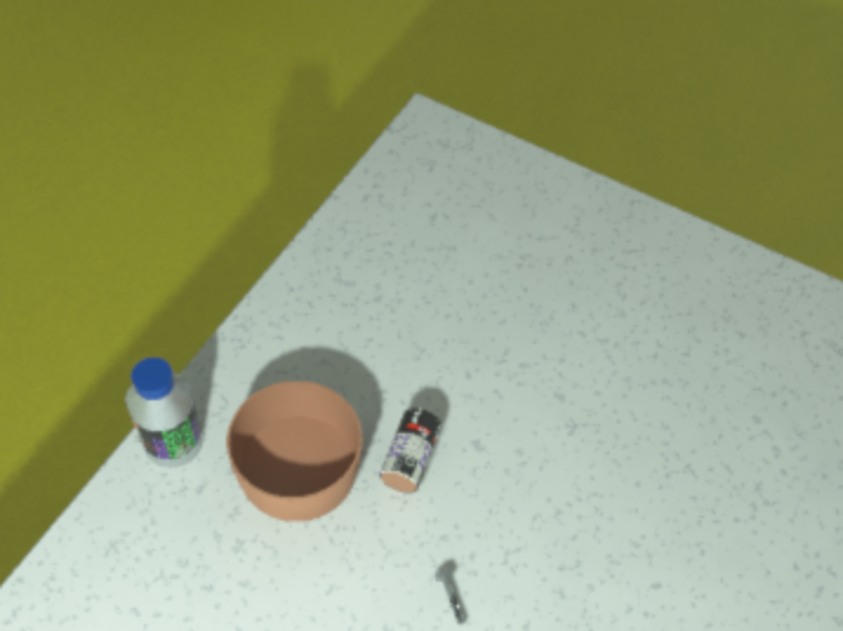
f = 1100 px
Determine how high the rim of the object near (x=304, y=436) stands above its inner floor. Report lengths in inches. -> Around 1.8 inches.
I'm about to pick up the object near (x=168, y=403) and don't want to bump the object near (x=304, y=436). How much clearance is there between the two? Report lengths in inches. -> Around 1.2 inches.
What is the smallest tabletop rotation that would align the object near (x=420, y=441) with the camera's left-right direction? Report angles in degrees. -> Around 72°.
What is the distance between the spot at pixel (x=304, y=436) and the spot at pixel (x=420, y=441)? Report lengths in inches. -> Around 3.9 inches.
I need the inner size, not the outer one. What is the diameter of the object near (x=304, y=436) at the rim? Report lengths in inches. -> Around 4.0 inches.
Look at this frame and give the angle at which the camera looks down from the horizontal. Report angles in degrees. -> Around 55°.
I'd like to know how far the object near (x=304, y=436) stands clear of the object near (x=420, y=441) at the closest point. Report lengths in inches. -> Around 0.7 inches.
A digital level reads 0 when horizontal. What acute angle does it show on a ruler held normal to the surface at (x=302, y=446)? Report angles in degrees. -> Around 90°.
